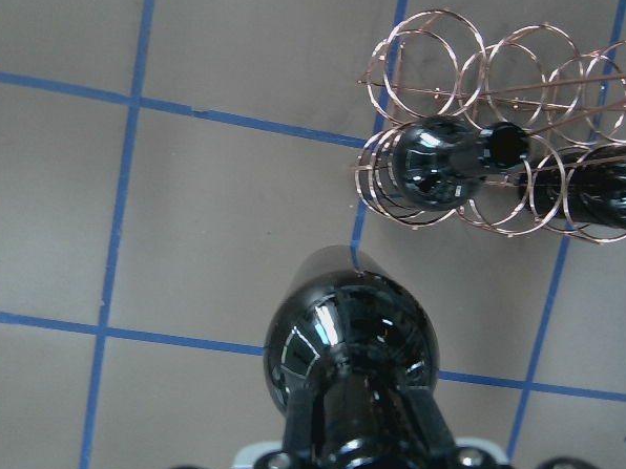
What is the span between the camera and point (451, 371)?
55.3 centimetres

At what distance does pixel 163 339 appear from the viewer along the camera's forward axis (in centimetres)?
51.8

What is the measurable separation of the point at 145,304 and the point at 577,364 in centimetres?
49.8

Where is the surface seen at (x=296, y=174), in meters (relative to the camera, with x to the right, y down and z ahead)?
(-0.017, -0.062, 0.505)

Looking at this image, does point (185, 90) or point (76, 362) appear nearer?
point (185, 90)

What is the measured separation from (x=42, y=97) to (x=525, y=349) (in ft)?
1.900

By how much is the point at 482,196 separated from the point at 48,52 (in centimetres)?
45.9

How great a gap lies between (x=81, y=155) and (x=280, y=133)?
0.197m

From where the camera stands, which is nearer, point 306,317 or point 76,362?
point 306,317

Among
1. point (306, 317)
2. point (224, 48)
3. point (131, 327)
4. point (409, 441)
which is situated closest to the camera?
point (409, 441)

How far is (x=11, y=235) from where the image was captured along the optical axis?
0.489 metres

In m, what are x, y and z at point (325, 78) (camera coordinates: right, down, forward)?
(0.012, -0.159, 0.493)

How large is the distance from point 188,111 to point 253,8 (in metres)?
0.119

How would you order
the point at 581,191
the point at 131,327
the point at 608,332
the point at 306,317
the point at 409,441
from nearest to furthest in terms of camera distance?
the point at 409,441 → the point at 306,317 → the point at 581,191 → the point at 131,327 → the point at 608,332

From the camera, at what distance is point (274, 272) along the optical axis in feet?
1.699

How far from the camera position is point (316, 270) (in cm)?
22.9

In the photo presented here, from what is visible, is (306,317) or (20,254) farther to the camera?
(20,254)

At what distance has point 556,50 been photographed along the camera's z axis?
0.508 m

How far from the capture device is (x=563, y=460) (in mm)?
106

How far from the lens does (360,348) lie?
6.61 inches

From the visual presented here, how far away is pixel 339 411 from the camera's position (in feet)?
0.419

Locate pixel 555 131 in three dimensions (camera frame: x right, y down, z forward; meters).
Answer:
(0.261, -0.111, 0.516)

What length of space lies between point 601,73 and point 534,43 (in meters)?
0.085
